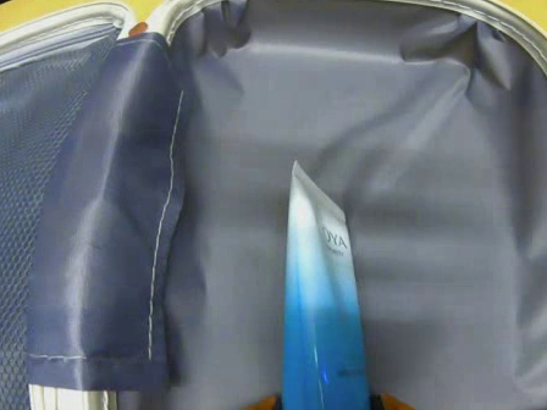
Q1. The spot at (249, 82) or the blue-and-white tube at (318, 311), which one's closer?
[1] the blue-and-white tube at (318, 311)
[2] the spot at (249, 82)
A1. [1] the blue-and-white tube at (318, 311)

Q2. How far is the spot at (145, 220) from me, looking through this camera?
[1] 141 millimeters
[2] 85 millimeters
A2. [1] 141 millimeters

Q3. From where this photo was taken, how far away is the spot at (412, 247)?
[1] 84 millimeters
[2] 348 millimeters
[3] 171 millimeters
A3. [3] 171 millimeters

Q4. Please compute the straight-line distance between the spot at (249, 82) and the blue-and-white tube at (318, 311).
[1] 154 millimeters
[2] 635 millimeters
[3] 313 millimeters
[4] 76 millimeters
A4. [1] 154 millimeters

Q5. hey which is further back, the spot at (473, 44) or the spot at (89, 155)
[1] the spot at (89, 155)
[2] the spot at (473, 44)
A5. [2] the spot at (473, 44)

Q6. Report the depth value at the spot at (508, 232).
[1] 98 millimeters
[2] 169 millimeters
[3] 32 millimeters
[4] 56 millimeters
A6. [2] 169 millimeters

